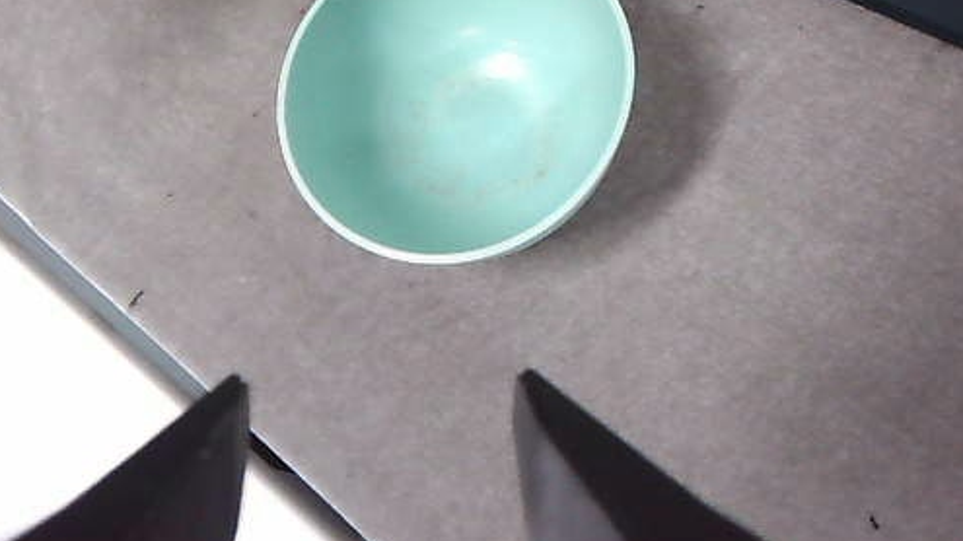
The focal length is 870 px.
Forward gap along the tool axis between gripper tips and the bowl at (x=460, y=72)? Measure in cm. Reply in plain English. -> The forward offset of the bowl at (x=460, y=72) from the gripper's fingertips along the tool axis is 23.3 cm.
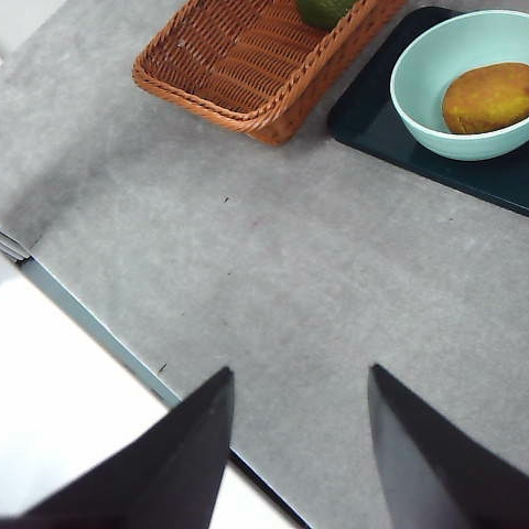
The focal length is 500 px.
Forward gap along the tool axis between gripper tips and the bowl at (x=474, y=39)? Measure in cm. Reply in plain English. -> The forward offset of the bowl at (x=474, y=39) from the gripper's fingertips along the tool axis is 31.9 cm.
